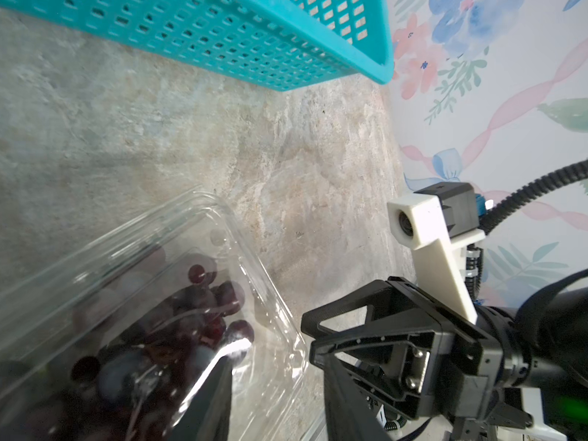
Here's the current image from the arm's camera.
Measured from the camera, point (x=377, y=246) is 16.4 inches away.
The depth of point (x=572, y=253) is 18.3 inches.
The estimated depth of point (x=548, y=126) from the camera is 17.4 inches.
